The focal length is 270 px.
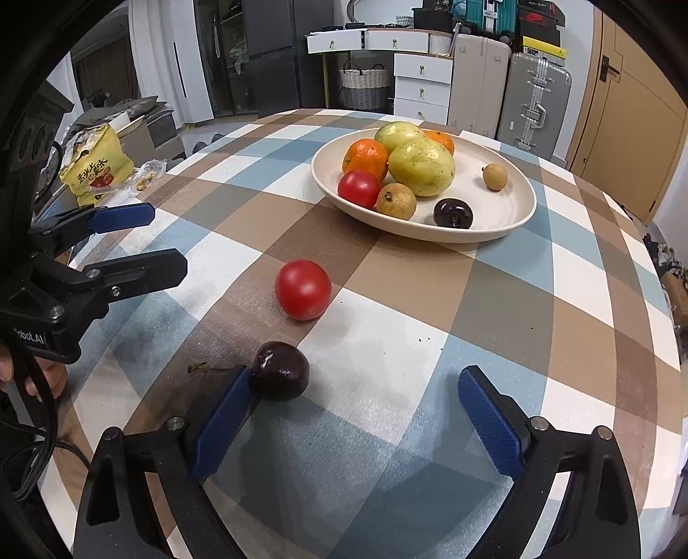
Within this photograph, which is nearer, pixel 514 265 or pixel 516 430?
pixel 516 430

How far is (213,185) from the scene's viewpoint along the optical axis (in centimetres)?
27.1

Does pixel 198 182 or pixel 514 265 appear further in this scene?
pixel 198 182

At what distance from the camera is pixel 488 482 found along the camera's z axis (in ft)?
0.31

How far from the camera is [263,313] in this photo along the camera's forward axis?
0.16 m

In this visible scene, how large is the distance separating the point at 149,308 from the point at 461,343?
0.22 meters

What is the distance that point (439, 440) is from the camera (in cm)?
11.1

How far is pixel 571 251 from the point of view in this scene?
0.618ft

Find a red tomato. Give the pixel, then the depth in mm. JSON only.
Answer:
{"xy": [303, 289], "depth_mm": 134}

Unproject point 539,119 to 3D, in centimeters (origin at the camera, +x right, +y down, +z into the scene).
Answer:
(105.6, -102.9, 98.1)

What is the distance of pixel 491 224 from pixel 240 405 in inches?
8.78

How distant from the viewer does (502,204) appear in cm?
21.8

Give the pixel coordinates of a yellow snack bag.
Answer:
[96,170]

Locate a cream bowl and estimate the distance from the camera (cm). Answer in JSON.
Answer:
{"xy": [508, 215], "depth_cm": 20.3}

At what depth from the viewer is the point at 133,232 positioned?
22.8cm

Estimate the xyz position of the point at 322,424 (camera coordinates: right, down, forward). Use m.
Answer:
(-0.016, 0.062, 0.118)

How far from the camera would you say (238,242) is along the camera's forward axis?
0.650 ft

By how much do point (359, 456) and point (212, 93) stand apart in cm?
352.0

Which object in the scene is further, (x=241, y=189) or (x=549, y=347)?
(x=241, y=189)

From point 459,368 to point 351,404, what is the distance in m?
0.06

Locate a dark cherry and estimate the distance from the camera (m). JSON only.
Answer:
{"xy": [281, 371], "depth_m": 0.111}
